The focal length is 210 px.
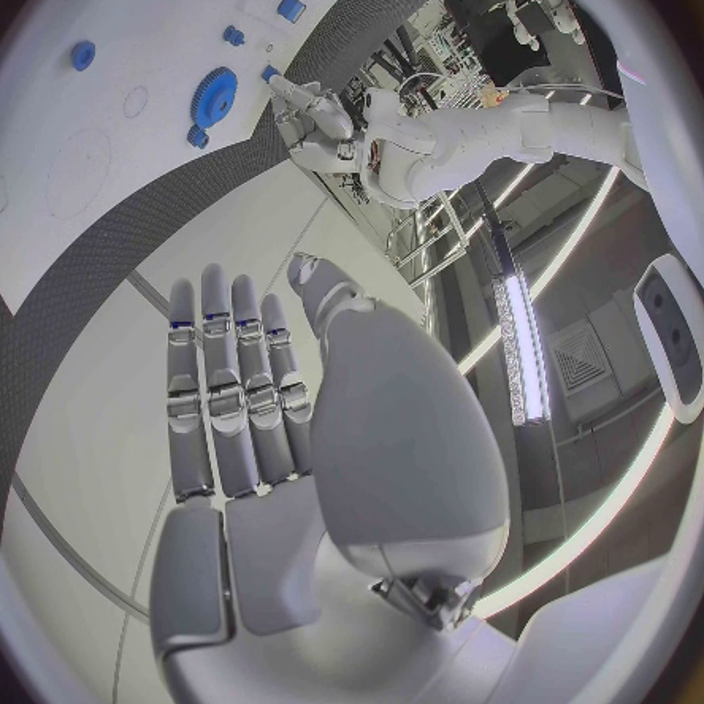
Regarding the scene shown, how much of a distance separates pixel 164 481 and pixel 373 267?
5.404ft

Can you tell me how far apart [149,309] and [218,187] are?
650mm

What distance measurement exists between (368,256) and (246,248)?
31.21 inches

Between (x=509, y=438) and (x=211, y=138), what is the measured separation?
2.603 metres

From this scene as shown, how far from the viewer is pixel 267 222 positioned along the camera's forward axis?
3.640 ft

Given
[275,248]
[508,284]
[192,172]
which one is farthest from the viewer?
[275,248]

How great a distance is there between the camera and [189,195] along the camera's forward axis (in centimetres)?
25.8

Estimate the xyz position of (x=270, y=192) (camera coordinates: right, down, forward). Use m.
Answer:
(-0.470, -0.753, 1.066)

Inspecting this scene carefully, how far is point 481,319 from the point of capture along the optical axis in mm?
2413

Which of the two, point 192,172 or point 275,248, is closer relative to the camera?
point 192,172

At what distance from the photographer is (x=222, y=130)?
209mm

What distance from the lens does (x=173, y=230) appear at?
0.279m

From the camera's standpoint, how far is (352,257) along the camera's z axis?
1408 millimetres

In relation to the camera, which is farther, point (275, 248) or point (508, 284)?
point (275, 248)

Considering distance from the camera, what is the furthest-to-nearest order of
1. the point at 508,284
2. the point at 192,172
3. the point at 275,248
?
the point at 275,248 → the point at 508,284 → the point at 192,172

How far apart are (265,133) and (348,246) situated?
1.107 m

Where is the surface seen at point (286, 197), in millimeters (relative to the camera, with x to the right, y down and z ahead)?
(-396, -766, 1148)

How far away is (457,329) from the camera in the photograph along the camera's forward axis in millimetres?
2665

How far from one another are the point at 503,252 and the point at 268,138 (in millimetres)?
745

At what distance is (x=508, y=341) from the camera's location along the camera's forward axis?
1.831 ft

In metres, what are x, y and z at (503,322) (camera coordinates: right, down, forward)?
(0.472, -0.070, 0.574)

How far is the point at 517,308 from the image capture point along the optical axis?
1.804ft
